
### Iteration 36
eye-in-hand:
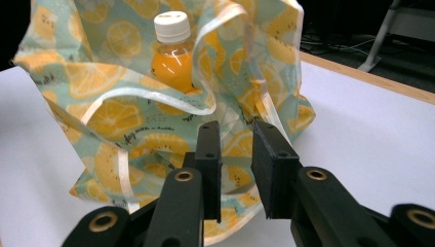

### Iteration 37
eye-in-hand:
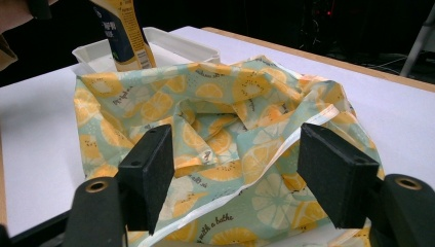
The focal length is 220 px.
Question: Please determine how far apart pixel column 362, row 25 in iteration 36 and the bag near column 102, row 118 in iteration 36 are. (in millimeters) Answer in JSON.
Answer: {"answer_mm": 2118}

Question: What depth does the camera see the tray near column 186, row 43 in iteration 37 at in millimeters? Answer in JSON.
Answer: {"answer_mm": 497}

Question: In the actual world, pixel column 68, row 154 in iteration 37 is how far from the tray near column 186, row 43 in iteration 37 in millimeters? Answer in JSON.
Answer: {"answer_mm": 323}

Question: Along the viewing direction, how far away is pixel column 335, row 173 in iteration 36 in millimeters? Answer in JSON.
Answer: {"answer_mm": 263}

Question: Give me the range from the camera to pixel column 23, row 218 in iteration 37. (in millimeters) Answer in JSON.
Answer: {"answer_mm": 230}

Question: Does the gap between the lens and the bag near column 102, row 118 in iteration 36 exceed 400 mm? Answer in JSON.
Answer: {"answer": false}

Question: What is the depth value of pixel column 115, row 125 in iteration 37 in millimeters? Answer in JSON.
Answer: {"answer_mm": 261}

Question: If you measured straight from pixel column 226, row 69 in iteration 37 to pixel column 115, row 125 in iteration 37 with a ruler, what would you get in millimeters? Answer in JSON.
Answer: {"answer_mm": 144}

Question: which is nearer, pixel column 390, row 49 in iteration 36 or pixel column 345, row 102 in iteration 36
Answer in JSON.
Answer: {"answer": "pixel column 345, row 102 in iteration 36"}

